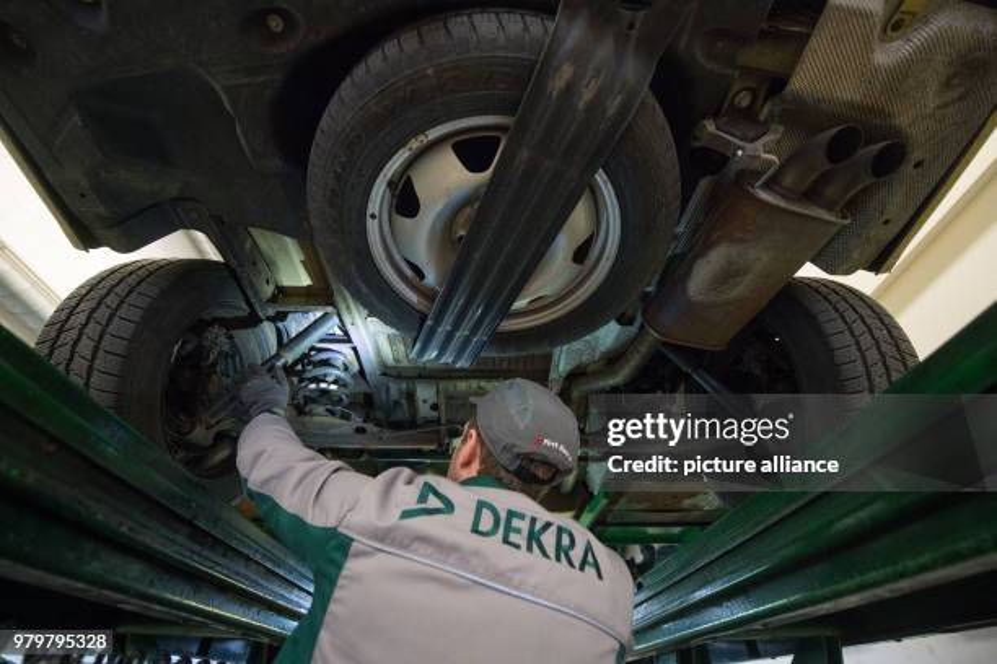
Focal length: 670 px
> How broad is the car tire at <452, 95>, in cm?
Approx. 58.0 cm
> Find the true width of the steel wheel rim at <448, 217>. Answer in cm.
Approx. 46.0 cm
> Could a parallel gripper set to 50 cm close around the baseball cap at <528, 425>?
Yep
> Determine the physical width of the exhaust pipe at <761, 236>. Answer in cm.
Approx. 23.8 cm
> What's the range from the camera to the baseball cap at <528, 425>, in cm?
Approx. 111.1 cm
